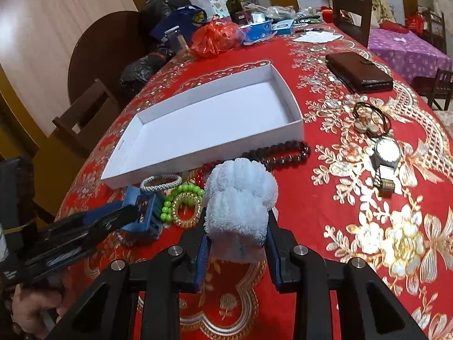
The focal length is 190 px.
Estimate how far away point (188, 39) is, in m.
0.772
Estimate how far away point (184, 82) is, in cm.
55.5
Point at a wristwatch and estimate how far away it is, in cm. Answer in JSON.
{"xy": [386, 157], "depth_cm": 16.0}
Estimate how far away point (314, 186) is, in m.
0.188
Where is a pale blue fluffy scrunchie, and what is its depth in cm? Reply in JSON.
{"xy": [239, 202], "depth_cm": 9.7}
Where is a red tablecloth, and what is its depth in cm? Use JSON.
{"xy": [372, 224], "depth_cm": 13.8}
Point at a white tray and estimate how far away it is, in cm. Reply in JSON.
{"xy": [207, 158], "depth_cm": 24.9}
